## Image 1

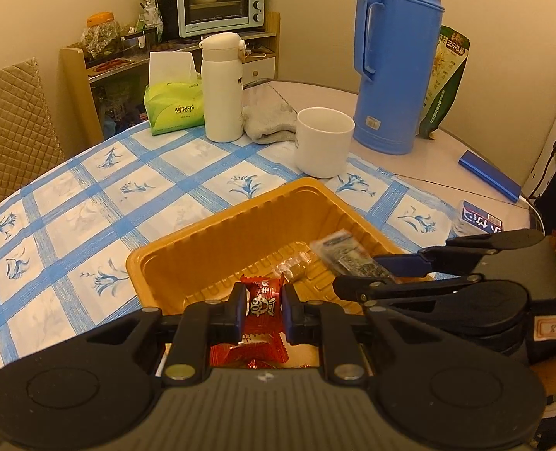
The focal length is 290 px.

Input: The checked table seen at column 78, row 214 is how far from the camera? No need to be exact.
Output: 35 centimetres
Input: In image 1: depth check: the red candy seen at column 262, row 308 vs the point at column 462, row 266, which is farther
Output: the point at column 462, row 266
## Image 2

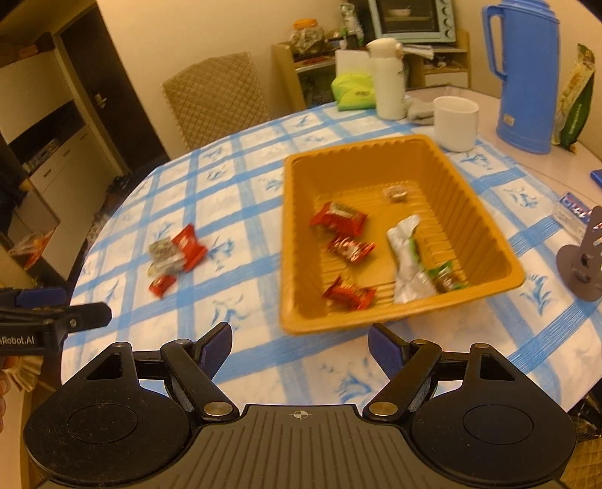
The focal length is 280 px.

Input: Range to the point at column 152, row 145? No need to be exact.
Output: 268 centimetres
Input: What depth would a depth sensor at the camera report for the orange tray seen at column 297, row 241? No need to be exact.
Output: 29 centimetres
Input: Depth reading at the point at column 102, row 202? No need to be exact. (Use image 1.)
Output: 37 centimetres
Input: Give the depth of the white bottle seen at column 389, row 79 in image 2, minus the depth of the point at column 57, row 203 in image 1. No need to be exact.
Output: 11 centimetres
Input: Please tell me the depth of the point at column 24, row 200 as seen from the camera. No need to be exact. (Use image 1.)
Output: 36 centimetres
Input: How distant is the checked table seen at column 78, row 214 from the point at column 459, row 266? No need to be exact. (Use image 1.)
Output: 45 centimetres
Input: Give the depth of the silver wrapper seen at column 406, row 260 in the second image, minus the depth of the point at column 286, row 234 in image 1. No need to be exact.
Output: -4 centimetres
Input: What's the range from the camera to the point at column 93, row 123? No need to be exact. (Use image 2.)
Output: 217 centimetres
